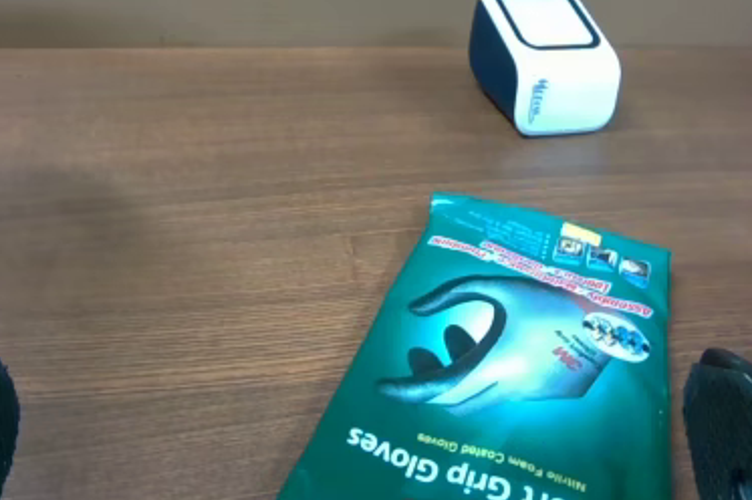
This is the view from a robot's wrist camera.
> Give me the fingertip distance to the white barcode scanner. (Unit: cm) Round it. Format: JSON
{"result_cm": 42}
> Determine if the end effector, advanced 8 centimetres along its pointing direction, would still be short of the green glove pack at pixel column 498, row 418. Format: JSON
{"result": true}
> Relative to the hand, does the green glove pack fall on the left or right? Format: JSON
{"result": "right"}
